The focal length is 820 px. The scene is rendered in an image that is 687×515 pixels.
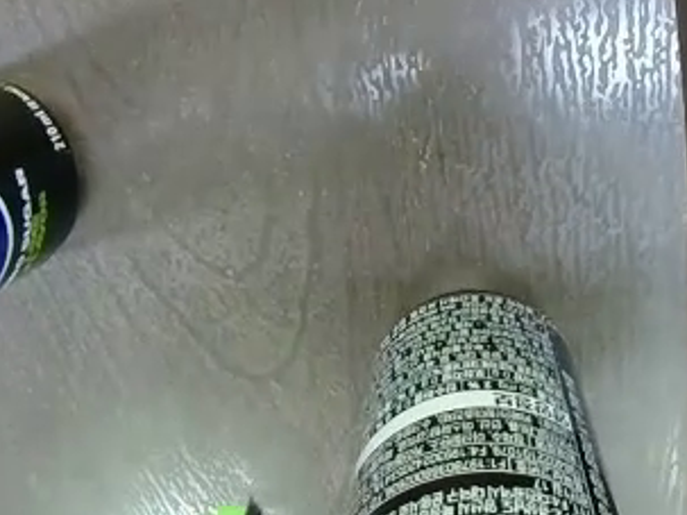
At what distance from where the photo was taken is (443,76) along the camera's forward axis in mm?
189

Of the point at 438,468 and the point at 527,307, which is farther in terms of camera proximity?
the point at 527,307

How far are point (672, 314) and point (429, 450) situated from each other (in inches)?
3.79

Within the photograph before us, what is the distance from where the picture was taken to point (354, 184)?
200 mm

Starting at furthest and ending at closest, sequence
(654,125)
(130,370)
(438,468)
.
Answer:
(130,370) > (654,125) > (438,468)

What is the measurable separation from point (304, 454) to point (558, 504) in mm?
119

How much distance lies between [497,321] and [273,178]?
0.215ft

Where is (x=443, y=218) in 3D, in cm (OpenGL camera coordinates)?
(2.4, 1.0, -20.1)

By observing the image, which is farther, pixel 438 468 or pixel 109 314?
pixel 109 314

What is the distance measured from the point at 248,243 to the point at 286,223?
0.039 ft

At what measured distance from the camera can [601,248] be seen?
0.198m

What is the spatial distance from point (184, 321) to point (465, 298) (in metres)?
0.077

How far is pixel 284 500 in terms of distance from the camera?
236mm

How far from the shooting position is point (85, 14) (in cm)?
19.4

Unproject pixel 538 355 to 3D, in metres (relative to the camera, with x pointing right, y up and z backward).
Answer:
(0.042, -0.021, -0.173)

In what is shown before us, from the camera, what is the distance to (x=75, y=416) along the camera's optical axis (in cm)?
23.6

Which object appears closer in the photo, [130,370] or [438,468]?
[438,468]

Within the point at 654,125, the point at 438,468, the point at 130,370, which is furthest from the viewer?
the point at 130,370

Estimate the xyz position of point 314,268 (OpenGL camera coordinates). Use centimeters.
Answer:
(-0.8, -0.3, -20.9)

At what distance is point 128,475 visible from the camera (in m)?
0.240

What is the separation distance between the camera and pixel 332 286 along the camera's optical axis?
21.1 cm

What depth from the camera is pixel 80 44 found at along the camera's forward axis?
197 millimetres

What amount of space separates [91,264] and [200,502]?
80 mm
